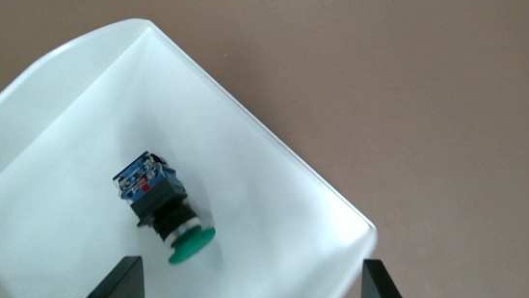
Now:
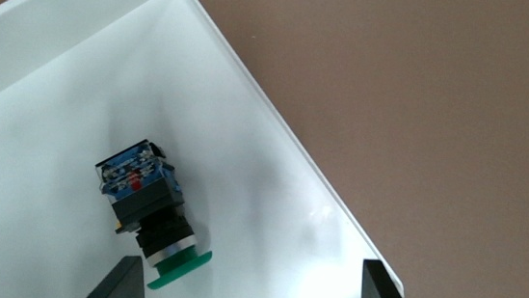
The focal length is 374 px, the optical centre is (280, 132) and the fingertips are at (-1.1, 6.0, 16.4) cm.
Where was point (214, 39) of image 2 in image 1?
[188, 65]
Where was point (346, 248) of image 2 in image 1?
[335, 215]
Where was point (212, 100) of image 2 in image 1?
[195, 112]
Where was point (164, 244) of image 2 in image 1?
[174, 226]
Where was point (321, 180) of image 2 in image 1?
[304, 167]
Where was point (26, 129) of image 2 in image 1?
[56, 164]
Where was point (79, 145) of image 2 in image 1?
[98, 167]
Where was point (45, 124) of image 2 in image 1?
[69, 157]
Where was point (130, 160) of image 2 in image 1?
[137, 169]
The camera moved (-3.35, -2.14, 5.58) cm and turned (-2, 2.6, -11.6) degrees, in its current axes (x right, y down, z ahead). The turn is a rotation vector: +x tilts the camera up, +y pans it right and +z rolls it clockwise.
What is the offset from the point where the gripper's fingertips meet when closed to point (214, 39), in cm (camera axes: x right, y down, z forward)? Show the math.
In image 1: (188, 65)
Lens distortion: small
Without the rotation = (188, 65) rotated by (2, -2.6, 11.6) degrees = (186, 31)
Shift in x = 186 - 214 = -28 px
Pixels from centre = 186 - 280 = -94 px
Depth = (focal length * move right - pixels from centre * move ahead) / shift = (374 * (-3.35) - (-94) * 5.58) / (-28) = (-1252.9 - (-524.52)) / (-28) = -728.38 / (-28) = 26.0 cm
Right of the camera = (x - centre x) * depth / focal length = (214 - 280) * 26.0 / 374 = -4.6 cm
Down from the camera = (y - centre y) * depth / focal length = (39 - 132) * 26.0 / 374 = -6.5 cm
From the fingertips = (right, down, depth) - fingertips = (-4.6, -6.5, 26.0) - (-1.1, 6.0, 16.4) = (-3.5, -12.5, 9.6) cm
Would closing now pinch that exact spot? no
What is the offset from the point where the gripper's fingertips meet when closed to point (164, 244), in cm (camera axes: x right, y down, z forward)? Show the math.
In image 1: (174, 226)
Lens distortion: small
Without the rotation = (174, 226) rotated by (2, -2.6, 11.6) degrees = (141, 189)
Shift in y = 189 - 244 = -55 px
Pixels from centre = 189 - 132 = 57 px
Depth = (focal length * move down - pixels from centre * move ahead) / shift = (374 * (-2.14) - 57 * 5.58) / (-55) = (-800.36 - 318.06) / (-55) = -1118.42 / (-55) = 20.3 cm
Right of the camera = (x - centre x) * depth / focal length = (164 - 280) * 20.3 / 374 = -6.3 cm
Down from the camera = (y - centre y) * depth / focal length = (244 - 132) * 20.3 / 374 = 6.1 cm
From the fingertips = (right, down, depth) - fingertips = (-6.3, 6.1, 20.3) - (-1.1, 6.0, 16.4) = (-5.2, 0.1, 3.9) cm
Would closing now pinch that exact spot? no
